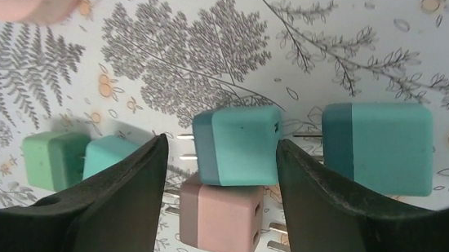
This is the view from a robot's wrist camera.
I need the width of the dusty-pink cube plug at column 221, row 218. Report lengths in metres. The breadth of the dusty-pink cube plug at column 221, row 218 is about 0.049m.
Range to the teal cube plug at column 243, row 142, in metres? The picture puts the teal cube plug at column 243, row 142 at a depth of 0.167m.
depth of the fern-print table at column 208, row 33
Report lengths in metres. The distance from the camera to the fern-print table is 0.193m.
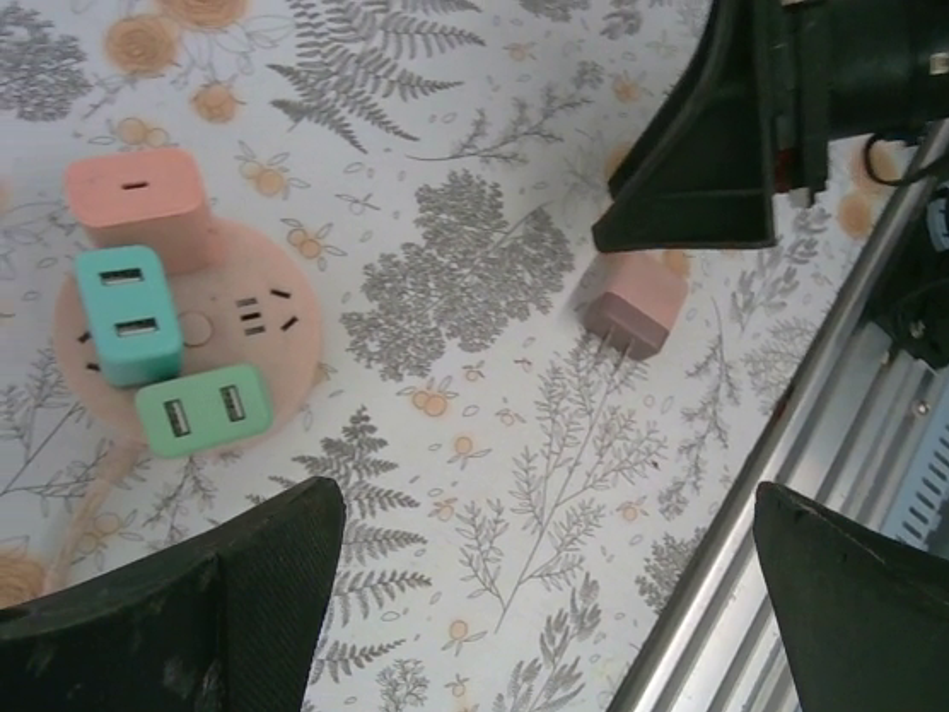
I need the width of the green plug at column 202, row 408. Report lengths in metres. The breadth of the green plug at column 202, row 408 is about 0.025m.
Range to the teal plug at column 128, row 315, in metres? The picture puts the teal plug at column 128, row 315 at a depth of 0.223m.
depth of the pink plug at column 137, row 200
Report lengths in metres. The distance from the camera to the pink plug at column 137, row 200 is 0.230m.
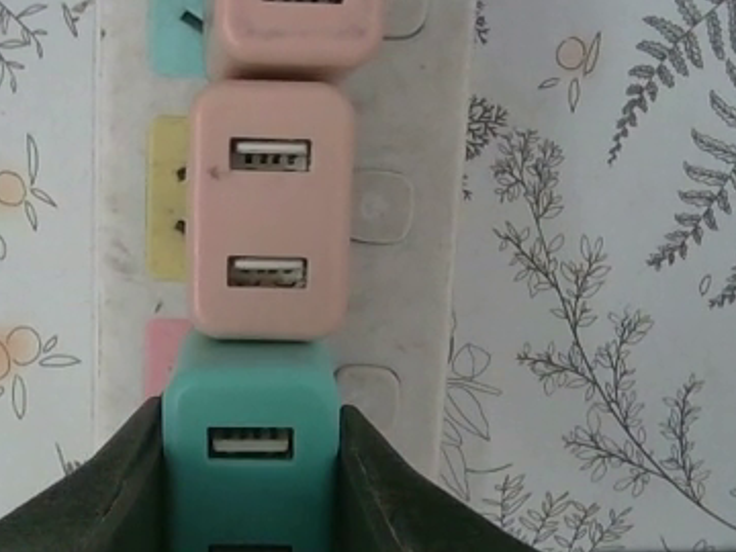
I need the width of the pale pink square plug at column 270, row 207. Report lengths in metres. The breadth of the pale pink square plug at column 270, row 207 is about 0.024m.
Range to the long white plastic power strip, in metres? The picture puts the long white plastic power strip at a depth of 0.157m.
depth of the pale pink square plug at column 270, row 207
Report lengths in metres. The distance from the camera to the pale pink square plug at column 270, row 207 is 0.119m.
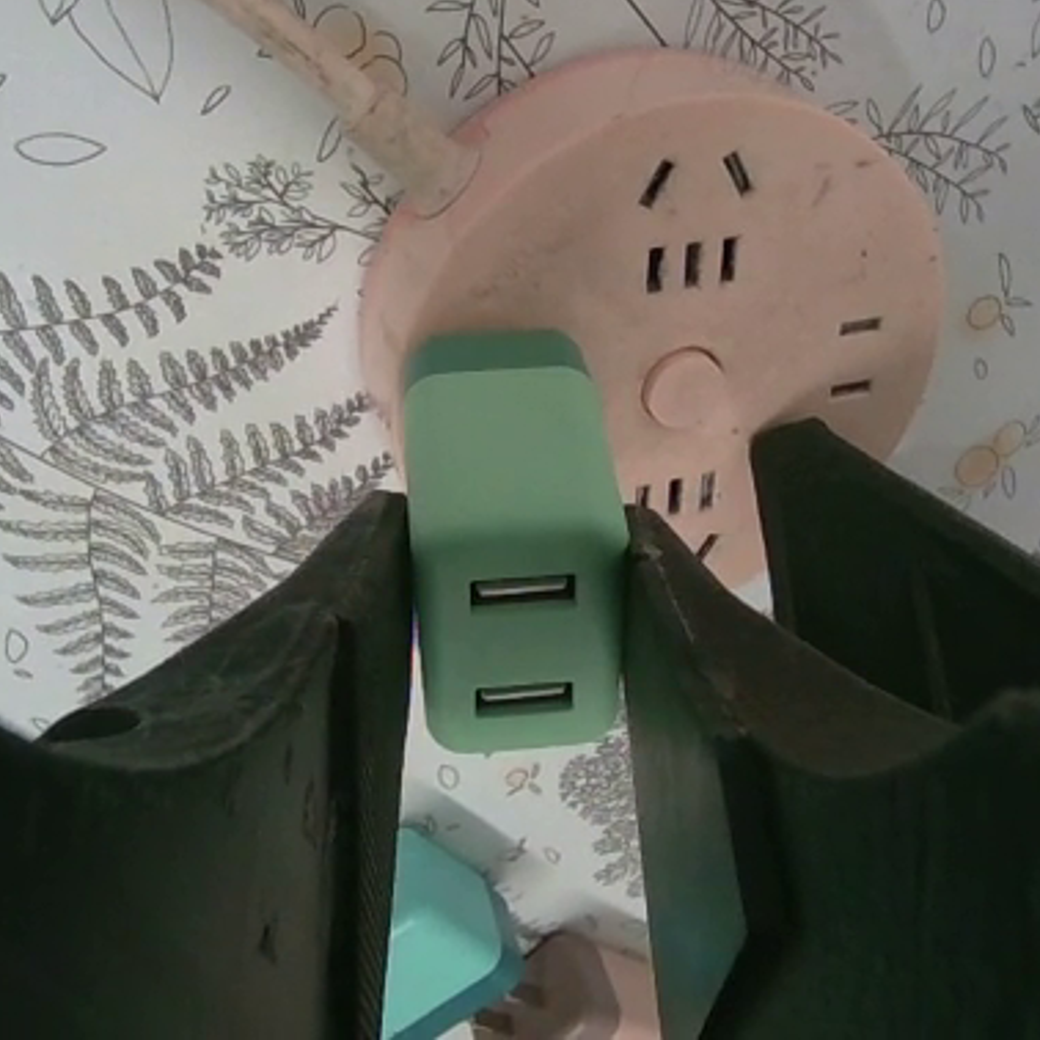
I need the width of the plug. Report lengths in metres. The breadth of the plug is about 0.026m.
Range to the plug, in metres? The picture puts the plug at a depth of 0.136m.
depth of the socket
Report lengths in metres. The distance from the camera to the socket is 0.171m.
